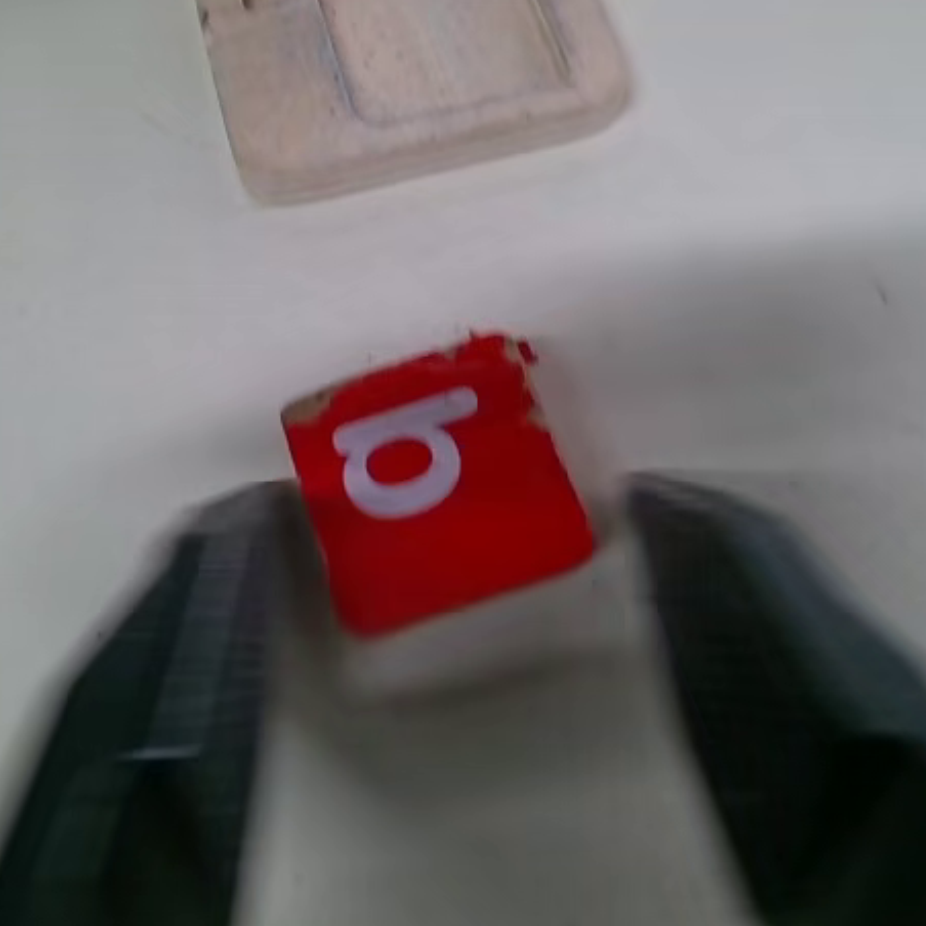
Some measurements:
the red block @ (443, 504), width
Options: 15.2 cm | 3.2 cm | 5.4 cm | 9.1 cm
3.2 cm
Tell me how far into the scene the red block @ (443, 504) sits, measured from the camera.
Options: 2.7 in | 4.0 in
4.0 in
